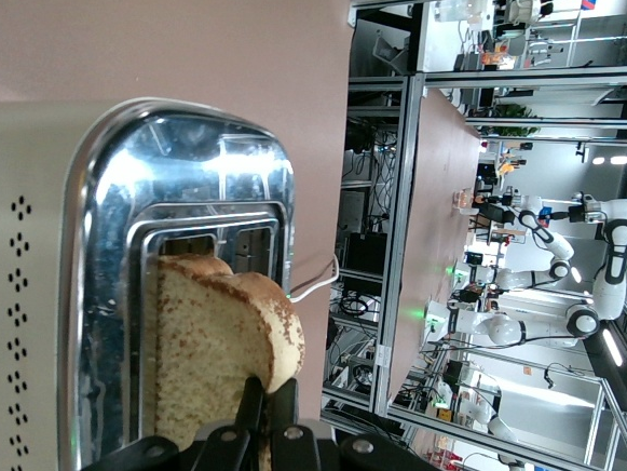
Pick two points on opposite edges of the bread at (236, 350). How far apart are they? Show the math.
Real size ~ 6.4 cm
Edges: (144, 350), (303, 350)
Size in pixels = 303 - 144 = 159 px
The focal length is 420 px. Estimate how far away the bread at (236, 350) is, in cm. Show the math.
Depth = focal length * real size / size in pixels = 420 * 6.4 / 159 = 16.9 cm
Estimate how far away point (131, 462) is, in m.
0.104
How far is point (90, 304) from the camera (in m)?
0.141
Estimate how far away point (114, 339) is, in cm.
15.0
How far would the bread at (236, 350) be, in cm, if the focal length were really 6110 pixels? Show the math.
Depth = focal length * real size / size in pixels = 6110 * 6.4 / 159 = 245.9 cm
